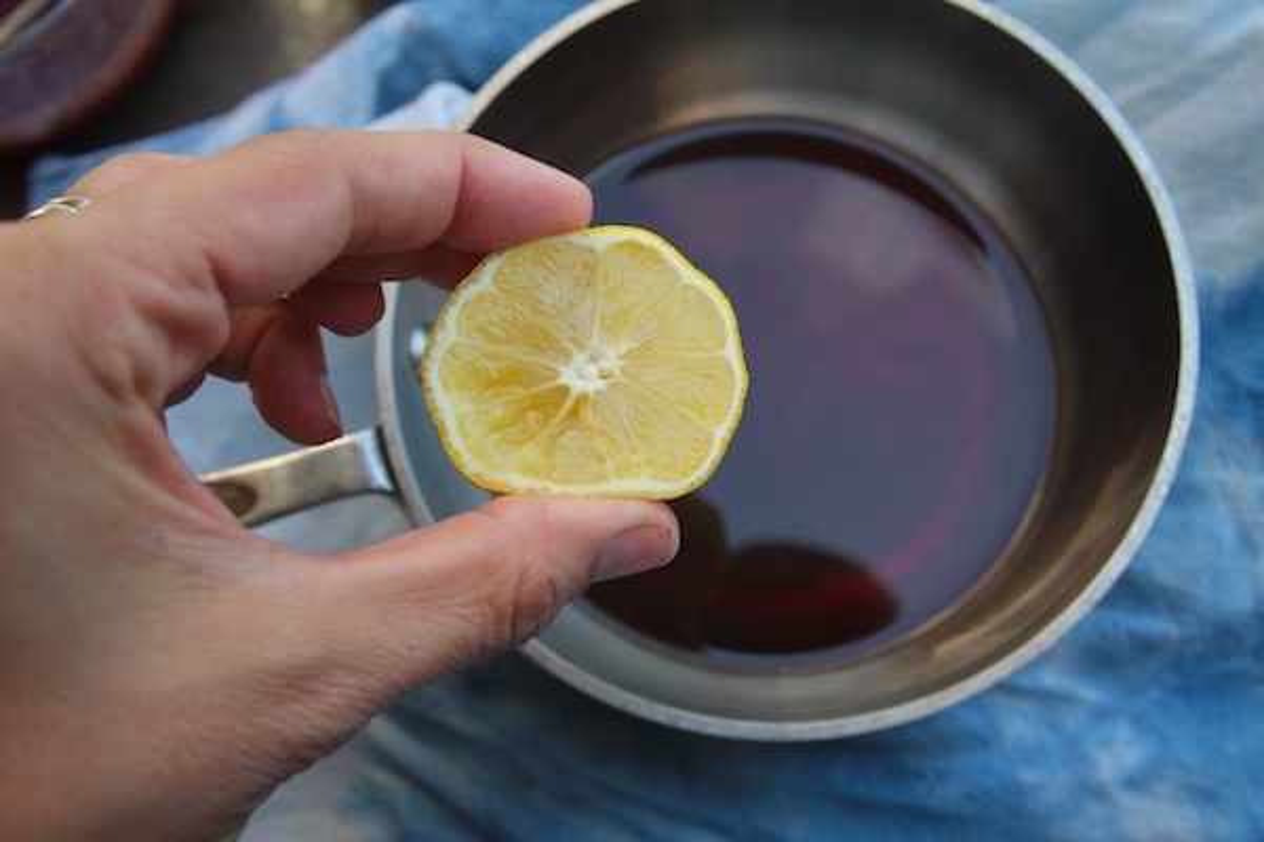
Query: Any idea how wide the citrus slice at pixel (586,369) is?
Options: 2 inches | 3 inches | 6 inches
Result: 2 inches
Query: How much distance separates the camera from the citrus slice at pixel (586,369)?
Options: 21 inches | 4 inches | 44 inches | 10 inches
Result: 10 inches
